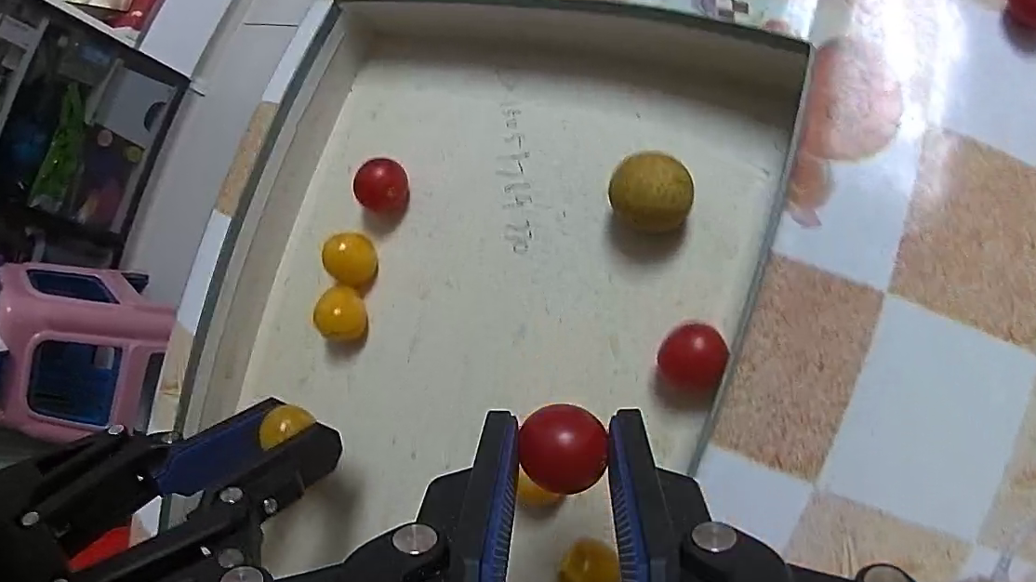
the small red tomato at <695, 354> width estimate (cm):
2.1
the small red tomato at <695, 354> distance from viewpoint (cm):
16.3
